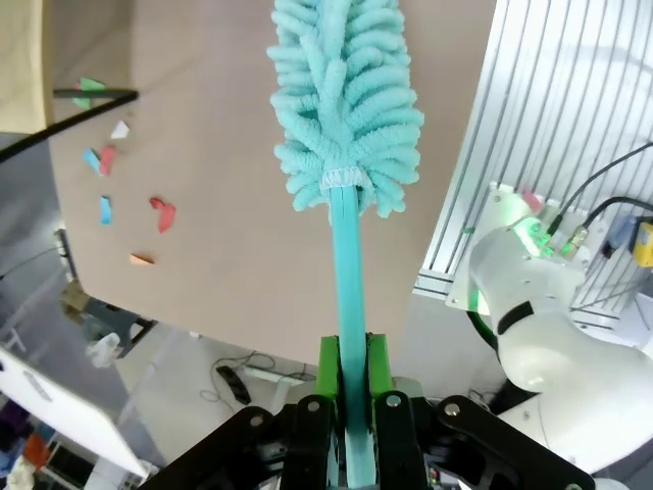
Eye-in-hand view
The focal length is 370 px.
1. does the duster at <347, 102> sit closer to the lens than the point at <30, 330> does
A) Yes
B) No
A
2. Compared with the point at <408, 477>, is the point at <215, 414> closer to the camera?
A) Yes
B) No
B
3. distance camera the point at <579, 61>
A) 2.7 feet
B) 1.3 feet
B
